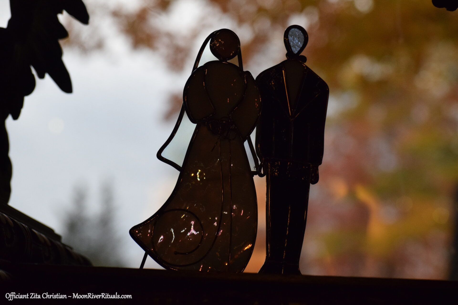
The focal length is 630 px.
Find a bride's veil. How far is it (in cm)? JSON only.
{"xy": [188, 127], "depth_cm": 49.6}
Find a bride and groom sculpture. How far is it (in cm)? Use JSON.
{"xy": [225, 164], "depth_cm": 48.3}
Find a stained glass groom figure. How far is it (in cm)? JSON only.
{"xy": [289, 149], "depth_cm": 49.4}
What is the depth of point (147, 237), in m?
0.456
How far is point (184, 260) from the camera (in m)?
0.459
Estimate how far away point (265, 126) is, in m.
0.498
